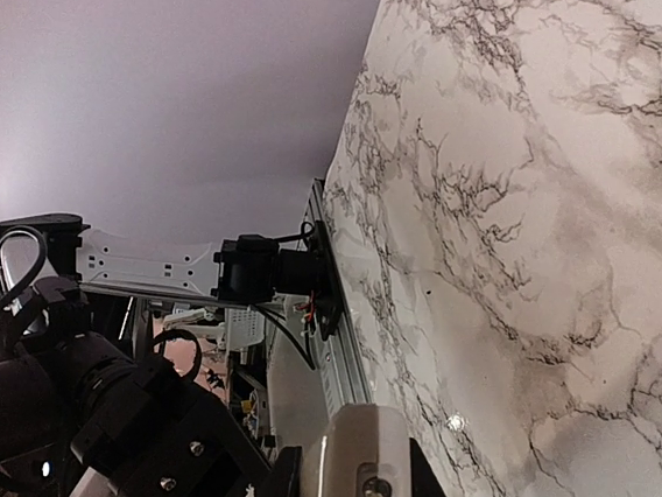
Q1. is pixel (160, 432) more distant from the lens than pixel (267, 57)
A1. no

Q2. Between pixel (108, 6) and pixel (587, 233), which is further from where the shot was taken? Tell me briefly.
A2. It's pixel (108, 6).

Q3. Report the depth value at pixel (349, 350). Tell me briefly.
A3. Close to 43.6 cm.

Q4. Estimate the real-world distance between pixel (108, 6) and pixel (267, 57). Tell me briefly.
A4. That's roughly 27.2 cm.

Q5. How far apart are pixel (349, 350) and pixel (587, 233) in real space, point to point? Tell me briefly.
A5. Around 32.2 cm, point to point.

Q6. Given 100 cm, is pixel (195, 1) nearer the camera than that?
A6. yes

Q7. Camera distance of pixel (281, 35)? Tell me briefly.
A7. Approximately 55.0 cm.

